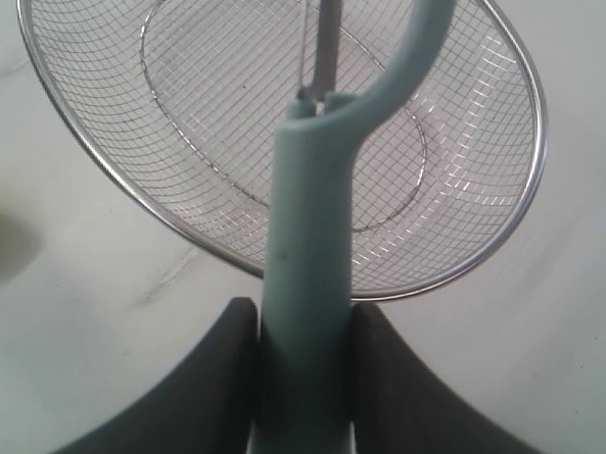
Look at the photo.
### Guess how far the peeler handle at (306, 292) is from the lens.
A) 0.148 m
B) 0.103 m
B

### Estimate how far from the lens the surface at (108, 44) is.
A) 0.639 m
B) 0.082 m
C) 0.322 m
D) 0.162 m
C

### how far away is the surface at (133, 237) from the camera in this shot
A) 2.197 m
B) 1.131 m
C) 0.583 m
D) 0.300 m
D

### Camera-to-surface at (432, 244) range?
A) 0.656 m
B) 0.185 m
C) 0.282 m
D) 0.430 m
C

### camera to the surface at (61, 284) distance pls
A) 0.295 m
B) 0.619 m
A

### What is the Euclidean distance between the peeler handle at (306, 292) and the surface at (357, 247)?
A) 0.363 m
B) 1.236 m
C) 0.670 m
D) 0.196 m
D

